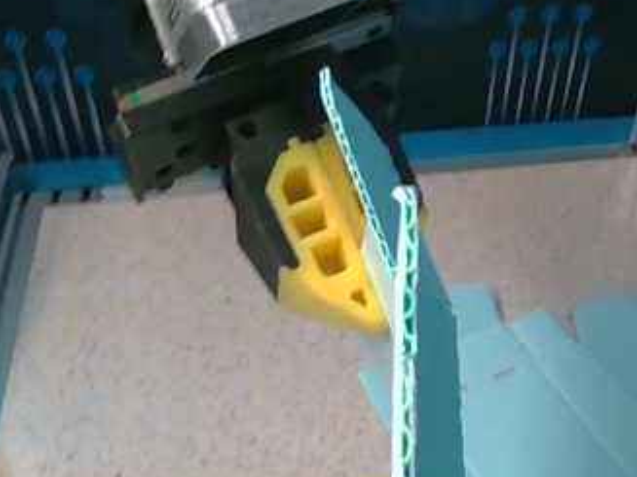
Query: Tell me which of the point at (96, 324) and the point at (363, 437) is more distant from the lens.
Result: the point at (96, 324)
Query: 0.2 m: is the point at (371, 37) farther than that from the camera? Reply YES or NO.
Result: YES
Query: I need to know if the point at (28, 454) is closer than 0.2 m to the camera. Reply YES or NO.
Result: NO
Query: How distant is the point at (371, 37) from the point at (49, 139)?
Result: 0.637 m
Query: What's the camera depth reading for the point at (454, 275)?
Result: 0.676 m
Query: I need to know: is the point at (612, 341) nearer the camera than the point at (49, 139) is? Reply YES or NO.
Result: YES
